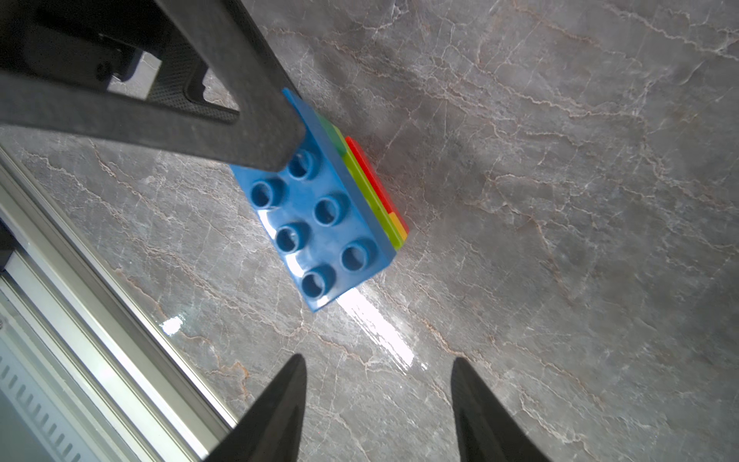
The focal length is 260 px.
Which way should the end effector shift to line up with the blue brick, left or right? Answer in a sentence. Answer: Relative to the end effector, the blue brick falls on the left.
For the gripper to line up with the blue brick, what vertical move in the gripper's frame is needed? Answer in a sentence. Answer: Aligning the fingers with the blue brick, as seen in the wrist camera, takes a vertical move of 44 millimetres up.
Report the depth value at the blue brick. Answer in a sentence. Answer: Seen from the camera, the blue brick lies at a depth of 91 millimetres.
